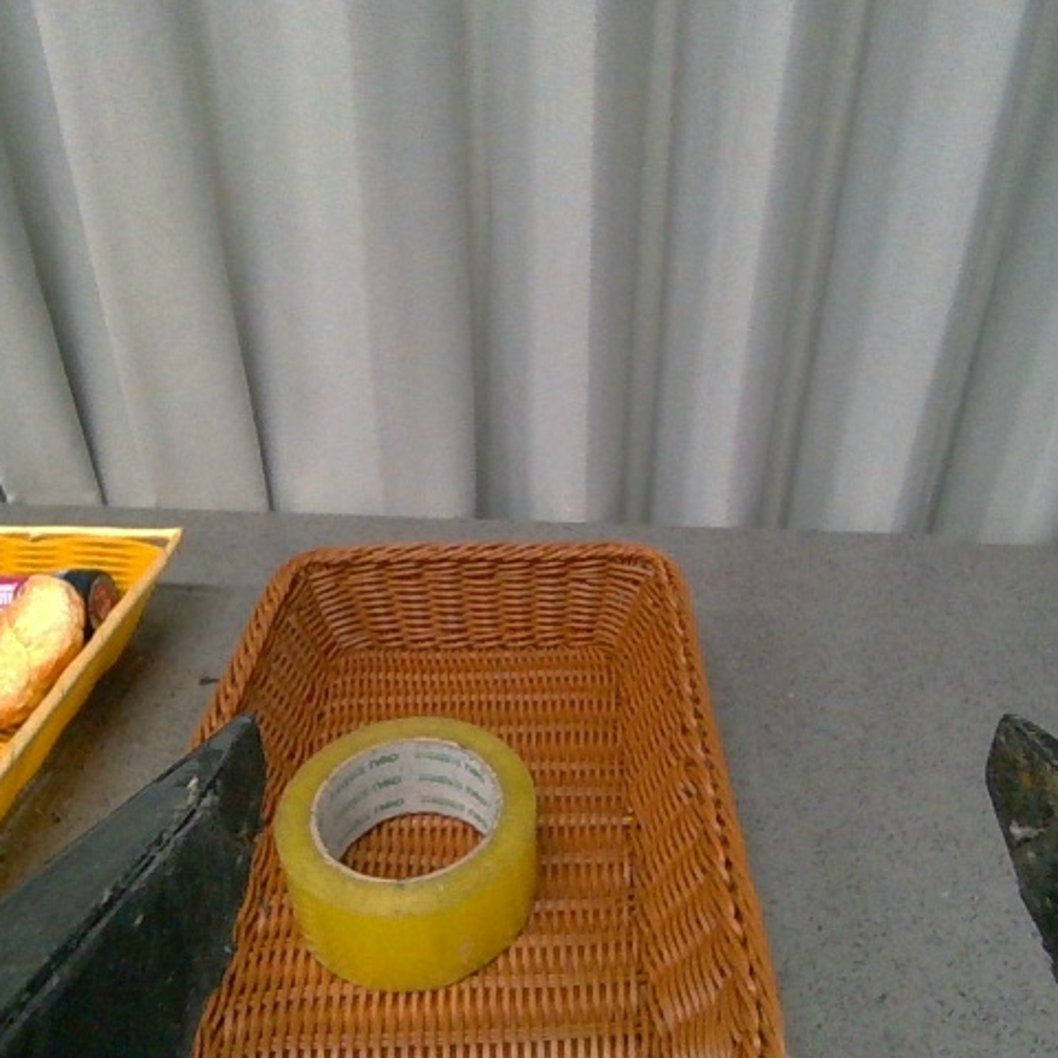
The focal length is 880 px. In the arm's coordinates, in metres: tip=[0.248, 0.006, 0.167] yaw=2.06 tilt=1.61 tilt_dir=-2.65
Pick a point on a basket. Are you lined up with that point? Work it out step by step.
Basket: pixel (691, 816)
Where the gripper would land if lowered straight down: below the image
Error right in the image ≈ 0.053 m
Error up in the image ≈ 0.206 m
Image right, in the arm's axes = (cos(yaw), sin(yaw)) = (cos(2.06), sin(2.06)) = (-0.470, 0.883)
Image up, in the arm's axes = (-sin(yaw), cos(yaw)) = (-0.883, -0.470)
Move = error right × image right + error up × image up = 0.053 × (-0.470, 0.883) + 0.206 × (-0.883, -0.470) = (-0.207, -0.050) m
Target = tip + move = (0.248, 0.006) + (-0.207, -0.050) = (0.041, -0.044) m
Distance to move = √((-0.207)² + (-0.050)²) = 0.213 m
Lined up (within 0.02 m)? 0.213 ≥ 0.02, so no
